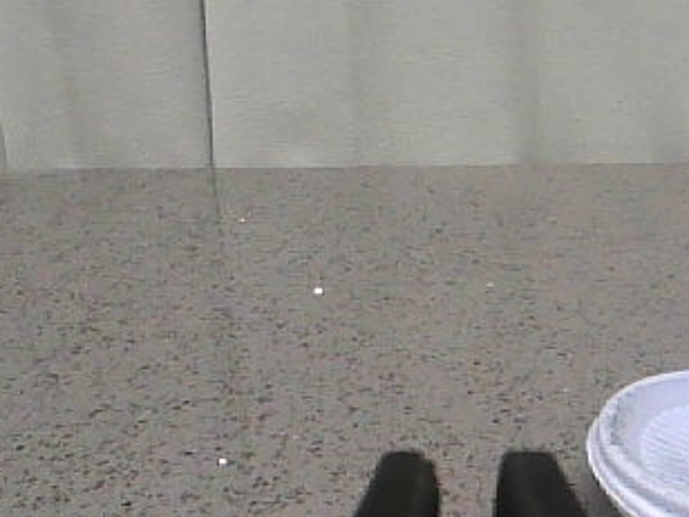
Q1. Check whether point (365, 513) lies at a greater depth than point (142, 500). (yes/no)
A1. no

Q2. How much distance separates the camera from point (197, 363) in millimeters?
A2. Roughly 409 millimetres.

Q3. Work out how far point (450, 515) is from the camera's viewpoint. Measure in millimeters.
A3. About 306 millimetres.

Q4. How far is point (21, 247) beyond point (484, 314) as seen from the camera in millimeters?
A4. Around 109 millimetres, I think.

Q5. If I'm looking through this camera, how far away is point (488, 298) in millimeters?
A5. Close to 447 millimetres.

